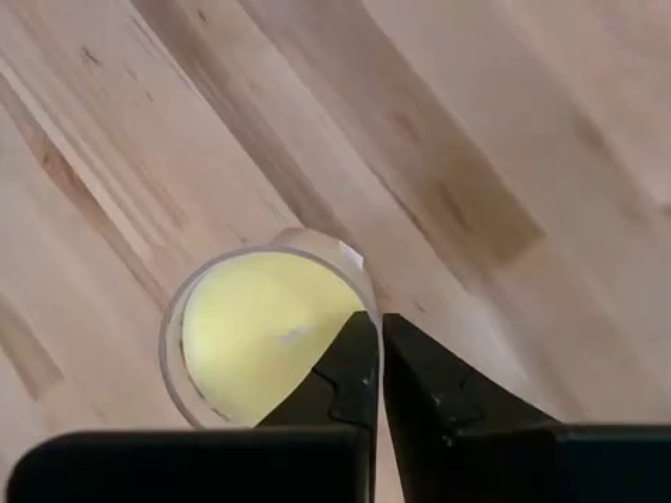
### So is the spot at pixel <534, 94> further from the camera than 100 mm, would you say? Yes or no?
Yes

### Can you tell me which is farther away, the spot at pixel <2, 260> or the spot at pixel <280, 319>?
The spot at pixel <2, 260> sits farther back.

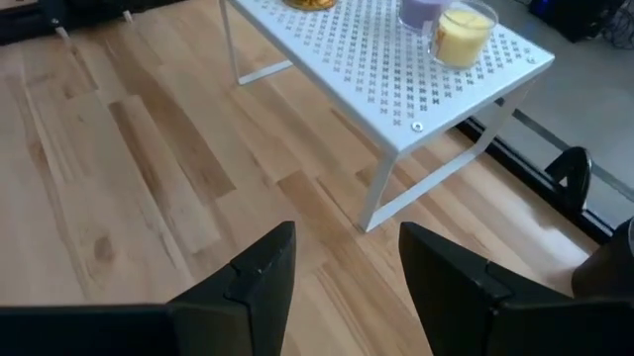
### So is the spot at pixel <535, 131> further from the camera than 800 mm, would you say? Yes or no?
Yes

### Can you tell me which is farther away, the spot at pixel <204, 199> or the spot at pixel <55, 20>?
The spot at pixel <55, 20> sits farther back.

